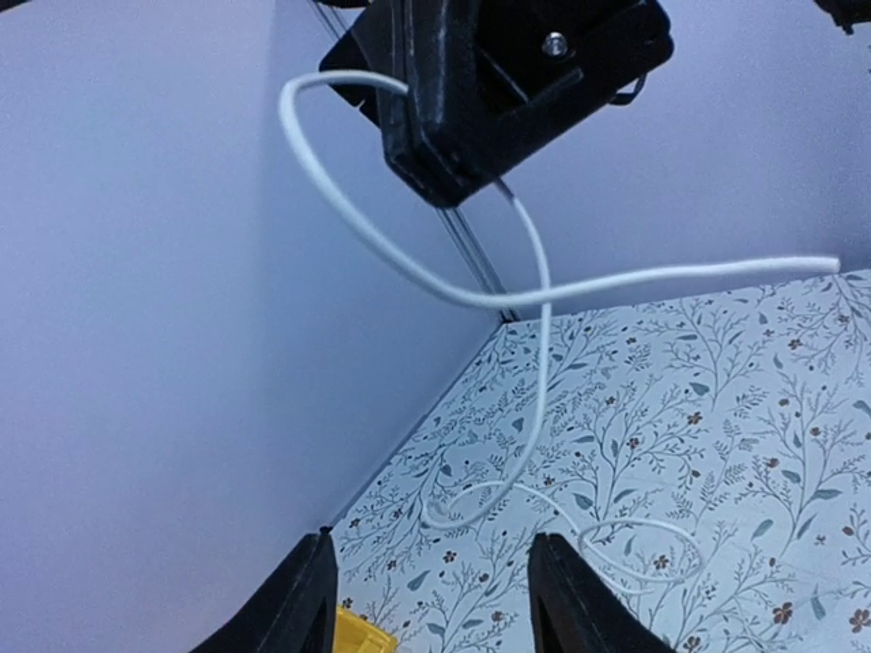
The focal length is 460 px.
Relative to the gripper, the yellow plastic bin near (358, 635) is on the left.
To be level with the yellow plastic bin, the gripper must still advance 15.5 centimeters.
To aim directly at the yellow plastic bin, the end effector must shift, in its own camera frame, down.
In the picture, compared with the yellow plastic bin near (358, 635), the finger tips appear higher.
